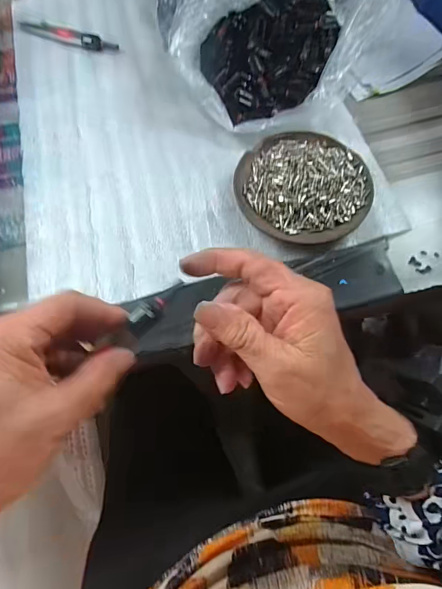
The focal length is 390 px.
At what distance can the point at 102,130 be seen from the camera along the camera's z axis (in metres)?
0.376

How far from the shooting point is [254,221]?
325 millimetres

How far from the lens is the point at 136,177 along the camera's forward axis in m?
0.356

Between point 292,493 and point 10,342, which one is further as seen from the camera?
point 292,493

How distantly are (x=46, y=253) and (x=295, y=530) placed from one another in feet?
1.042

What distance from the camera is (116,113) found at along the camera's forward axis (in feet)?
1.257

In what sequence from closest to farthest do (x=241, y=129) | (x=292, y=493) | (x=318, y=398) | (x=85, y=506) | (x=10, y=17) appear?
(x=318, y=398) < (x=241, y=129) < (x=292, y=493) < (x=10, y=17) < (x=85, y=506)

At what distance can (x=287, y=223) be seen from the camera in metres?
0.321

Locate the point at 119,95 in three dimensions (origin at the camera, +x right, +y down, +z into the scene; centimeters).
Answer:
(-10.4, -20.3, 39.4)

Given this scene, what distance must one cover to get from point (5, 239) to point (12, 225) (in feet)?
0.047

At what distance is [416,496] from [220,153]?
30.5cm

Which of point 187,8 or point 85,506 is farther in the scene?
point 85,506

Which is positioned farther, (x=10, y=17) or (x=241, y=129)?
(x=10, y=17)

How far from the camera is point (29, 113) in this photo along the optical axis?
15.41 inches

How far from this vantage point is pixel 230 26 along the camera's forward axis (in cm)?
38.0

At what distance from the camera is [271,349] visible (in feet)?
0.663

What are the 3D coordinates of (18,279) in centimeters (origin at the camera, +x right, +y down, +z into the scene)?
(-16.6, -1.2, 31.6)

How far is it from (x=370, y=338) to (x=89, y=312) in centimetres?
92.1

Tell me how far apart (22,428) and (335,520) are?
11.19 inches

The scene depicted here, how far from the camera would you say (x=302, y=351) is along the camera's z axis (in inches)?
7.93

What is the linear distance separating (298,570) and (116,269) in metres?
0.264

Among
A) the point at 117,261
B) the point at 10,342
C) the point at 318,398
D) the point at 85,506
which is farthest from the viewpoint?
the point at 85,506

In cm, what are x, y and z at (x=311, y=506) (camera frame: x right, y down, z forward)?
(8.3, 19.5, 35.4)
